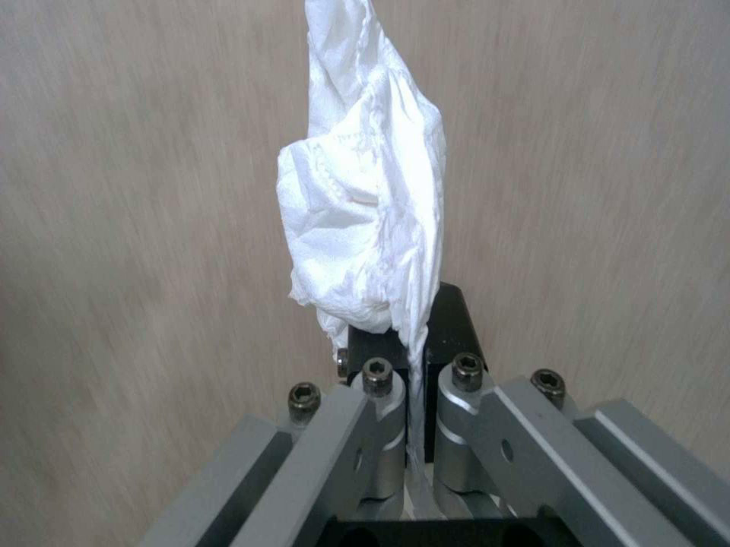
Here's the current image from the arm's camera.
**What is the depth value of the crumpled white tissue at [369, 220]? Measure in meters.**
about 0.126m

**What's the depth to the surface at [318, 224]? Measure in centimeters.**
about 13.0cm

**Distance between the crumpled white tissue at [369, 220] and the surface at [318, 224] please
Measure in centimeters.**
about 1.8cm

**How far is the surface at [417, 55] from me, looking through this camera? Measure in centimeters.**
about 29.6cm

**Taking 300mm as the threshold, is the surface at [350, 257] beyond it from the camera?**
no

